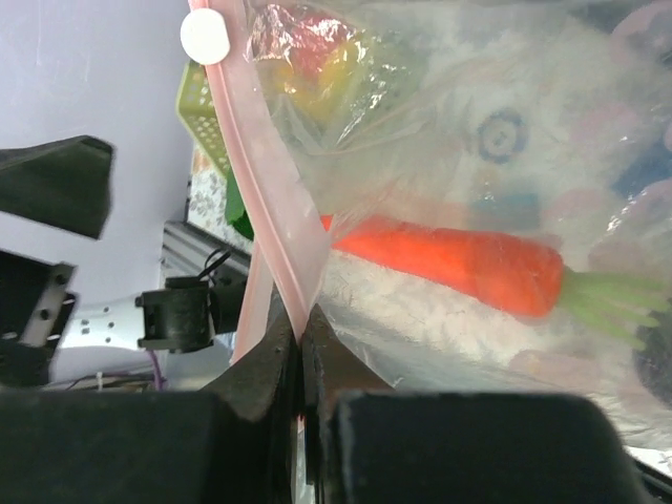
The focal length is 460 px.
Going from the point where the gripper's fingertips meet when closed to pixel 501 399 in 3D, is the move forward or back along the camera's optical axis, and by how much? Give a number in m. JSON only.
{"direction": "back", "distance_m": 0.114}

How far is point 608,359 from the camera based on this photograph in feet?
1.005

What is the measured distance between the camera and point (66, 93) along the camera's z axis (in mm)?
651

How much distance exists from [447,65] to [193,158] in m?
0.479

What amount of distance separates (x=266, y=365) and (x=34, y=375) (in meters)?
0.159

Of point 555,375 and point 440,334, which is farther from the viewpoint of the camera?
point 440,334

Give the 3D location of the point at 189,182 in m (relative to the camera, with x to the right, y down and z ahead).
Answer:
(-0.264, -0.125, 0.802)

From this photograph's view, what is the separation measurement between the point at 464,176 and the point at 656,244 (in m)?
0.140

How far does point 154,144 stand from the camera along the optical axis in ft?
2.503

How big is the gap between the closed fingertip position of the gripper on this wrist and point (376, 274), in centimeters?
30.6

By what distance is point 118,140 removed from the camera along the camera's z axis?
720mm

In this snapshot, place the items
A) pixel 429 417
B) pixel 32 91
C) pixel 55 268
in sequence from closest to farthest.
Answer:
pixel 429 417 < pixel 55 268 < pixel 32 91

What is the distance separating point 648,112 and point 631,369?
0.523 feet

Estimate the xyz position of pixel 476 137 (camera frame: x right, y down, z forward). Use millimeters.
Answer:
(111, -92, 371)

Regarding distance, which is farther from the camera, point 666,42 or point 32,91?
point 32,91

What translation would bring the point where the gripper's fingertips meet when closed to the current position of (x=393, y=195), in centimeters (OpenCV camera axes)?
(5.8, -6.7, 23.3)

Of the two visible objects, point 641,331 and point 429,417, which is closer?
point 429,417

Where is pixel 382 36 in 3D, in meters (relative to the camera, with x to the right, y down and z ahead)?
(0.040, -0.189, 0.402)

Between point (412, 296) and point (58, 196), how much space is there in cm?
30.6

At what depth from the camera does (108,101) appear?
0.694 m

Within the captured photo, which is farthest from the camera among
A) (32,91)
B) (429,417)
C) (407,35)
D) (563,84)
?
(32,91)

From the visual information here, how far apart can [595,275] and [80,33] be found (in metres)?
0.724

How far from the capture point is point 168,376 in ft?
2.689

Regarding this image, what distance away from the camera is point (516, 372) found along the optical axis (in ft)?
1.148

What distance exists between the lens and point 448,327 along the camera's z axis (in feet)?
1.295

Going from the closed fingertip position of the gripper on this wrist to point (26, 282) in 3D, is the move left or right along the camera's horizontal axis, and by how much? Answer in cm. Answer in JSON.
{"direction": "left", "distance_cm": 14.4}

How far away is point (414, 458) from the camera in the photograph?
32 mm
